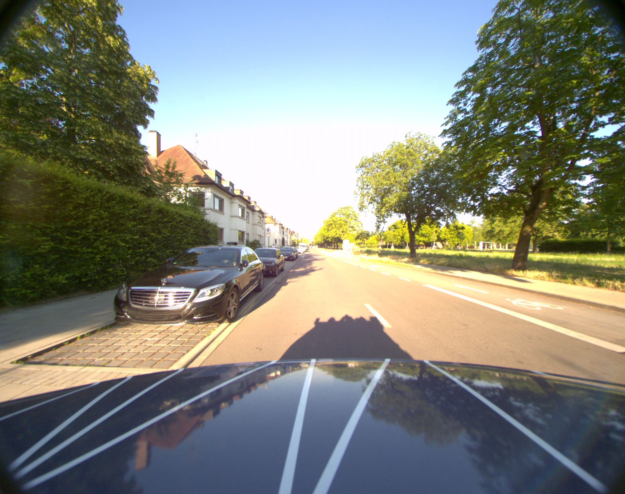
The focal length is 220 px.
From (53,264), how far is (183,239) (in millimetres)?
5040

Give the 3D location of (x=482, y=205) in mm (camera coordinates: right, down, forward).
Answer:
(7502, -1952, 9764)

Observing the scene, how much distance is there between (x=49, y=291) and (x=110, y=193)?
3203 mm

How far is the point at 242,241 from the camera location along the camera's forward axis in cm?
2744

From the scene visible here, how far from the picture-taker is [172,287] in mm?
3761

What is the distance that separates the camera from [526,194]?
1002cm

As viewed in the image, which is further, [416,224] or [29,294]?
[416,224]

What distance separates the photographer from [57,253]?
495 cm

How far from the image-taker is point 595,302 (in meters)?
5.38

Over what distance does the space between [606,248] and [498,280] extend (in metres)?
31.1

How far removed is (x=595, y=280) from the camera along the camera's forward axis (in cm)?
770

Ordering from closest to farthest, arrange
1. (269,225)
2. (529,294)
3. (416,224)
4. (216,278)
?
(216,278) < (529,294) < (416,224) < (269,225)

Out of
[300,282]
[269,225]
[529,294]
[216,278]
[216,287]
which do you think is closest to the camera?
[216,287]

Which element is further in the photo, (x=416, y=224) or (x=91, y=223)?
(x=416, y=224)

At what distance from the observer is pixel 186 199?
14.7m

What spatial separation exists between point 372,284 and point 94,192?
9.18 m

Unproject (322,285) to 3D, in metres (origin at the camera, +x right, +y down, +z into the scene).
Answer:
(0.37, 1.49, 8.96)

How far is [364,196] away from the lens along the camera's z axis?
1888 centimetres

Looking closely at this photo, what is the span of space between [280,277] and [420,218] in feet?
43.5

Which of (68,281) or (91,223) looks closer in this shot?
(68,281)

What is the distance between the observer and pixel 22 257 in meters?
4.41

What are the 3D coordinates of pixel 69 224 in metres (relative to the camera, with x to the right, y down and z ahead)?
(-5.69, -0.57, 5.11)

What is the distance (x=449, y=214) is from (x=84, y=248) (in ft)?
67.1
